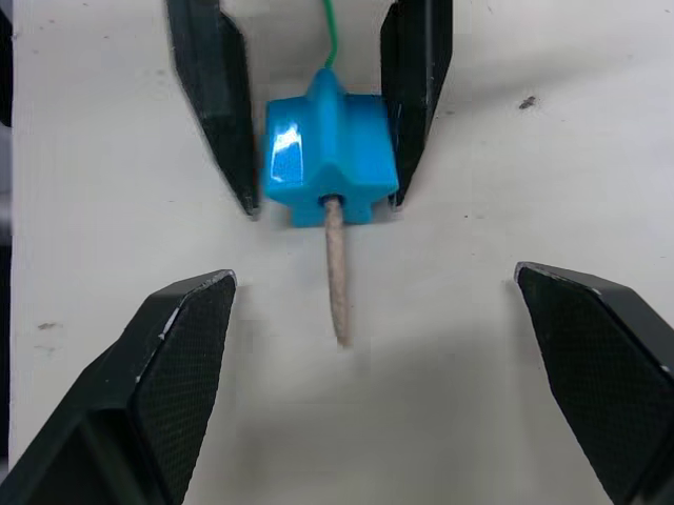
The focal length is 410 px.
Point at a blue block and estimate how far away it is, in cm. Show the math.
Location: (329, 141)
Edge pixels: (267, 150), (391, 144)
Size in pixels = sqrt((391 - 267)^2 + (150 - 144)^2) = 124 px
Physical size: about 3.1 cm
Distance from the camera = focal length * physical size / size in pixels = 410 * 3.1 / 124 = 10.2 cm
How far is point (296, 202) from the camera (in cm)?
10.5
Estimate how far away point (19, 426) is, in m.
0.10
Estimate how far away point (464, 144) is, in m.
0.13
